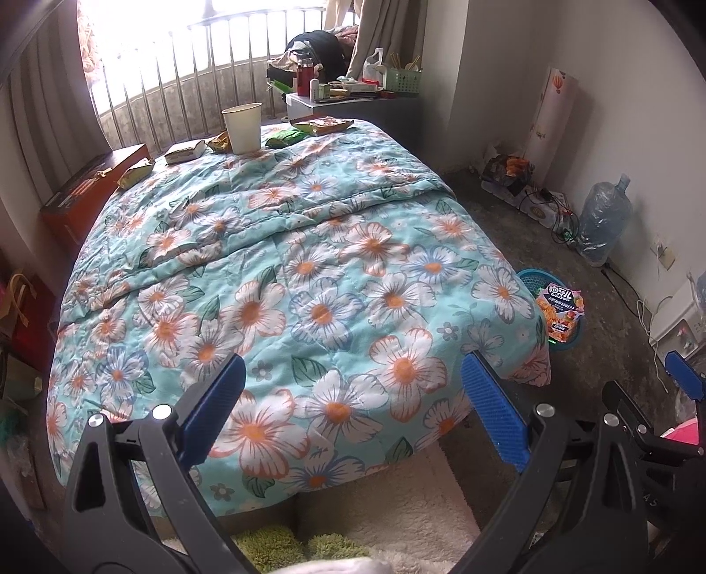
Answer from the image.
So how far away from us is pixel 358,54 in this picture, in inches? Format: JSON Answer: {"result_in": 40}
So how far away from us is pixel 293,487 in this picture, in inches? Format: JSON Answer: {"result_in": 6}
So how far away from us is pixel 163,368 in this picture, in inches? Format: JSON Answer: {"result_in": 7}
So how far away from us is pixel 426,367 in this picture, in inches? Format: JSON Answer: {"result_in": 8}
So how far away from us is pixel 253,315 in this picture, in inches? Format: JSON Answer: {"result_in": 9}
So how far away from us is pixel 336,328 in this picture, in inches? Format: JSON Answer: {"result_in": 9}
